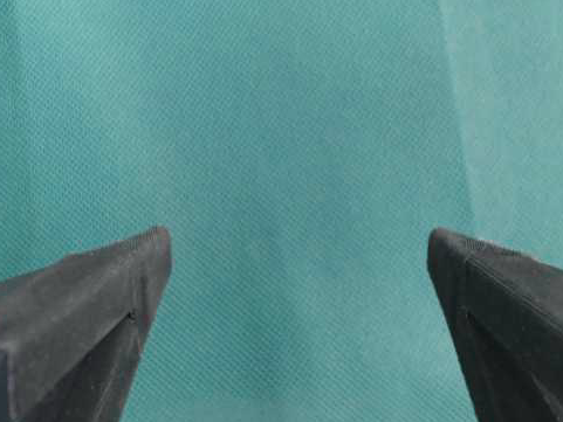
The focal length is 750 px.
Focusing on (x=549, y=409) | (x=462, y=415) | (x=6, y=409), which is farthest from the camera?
(x=462, y=415)

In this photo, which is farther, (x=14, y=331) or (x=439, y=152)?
(x=439, y=152)

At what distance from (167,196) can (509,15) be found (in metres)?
0.112

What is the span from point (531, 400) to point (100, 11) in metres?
0.161

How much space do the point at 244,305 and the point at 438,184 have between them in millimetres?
65

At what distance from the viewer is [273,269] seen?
0.692 feet

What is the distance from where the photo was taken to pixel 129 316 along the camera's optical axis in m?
0.143

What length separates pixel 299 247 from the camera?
0.212 meters

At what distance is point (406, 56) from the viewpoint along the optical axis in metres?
0.216

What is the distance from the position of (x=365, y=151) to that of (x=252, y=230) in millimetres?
40

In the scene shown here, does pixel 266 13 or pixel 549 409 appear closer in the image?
pixel 549 409

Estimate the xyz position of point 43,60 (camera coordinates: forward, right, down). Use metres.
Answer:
(0.217, -0.069, -0.044)

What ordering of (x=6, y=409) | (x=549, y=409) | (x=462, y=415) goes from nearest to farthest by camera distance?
1. (x=6, y=409)
2. (x=549, y=409)
3. (x=462, y=415)

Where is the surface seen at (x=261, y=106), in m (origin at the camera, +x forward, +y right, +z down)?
(0.216, -0.006, -0.030)

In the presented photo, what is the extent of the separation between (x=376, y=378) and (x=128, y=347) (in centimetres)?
8.9

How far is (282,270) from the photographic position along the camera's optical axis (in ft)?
0.692

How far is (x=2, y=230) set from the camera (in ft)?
0.694

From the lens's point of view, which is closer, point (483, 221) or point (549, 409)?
point (549, 409)

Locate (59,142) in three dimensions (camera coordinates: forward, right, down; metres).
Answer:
(0.215, -0.064, -0.020)

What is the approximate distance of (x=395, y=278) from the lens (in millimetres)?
210

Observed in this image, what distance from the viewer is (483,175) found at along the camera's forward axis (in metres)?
0.212

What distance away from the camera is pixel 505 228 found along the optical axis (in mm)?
211

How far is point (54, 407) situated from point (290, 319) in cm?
9.1
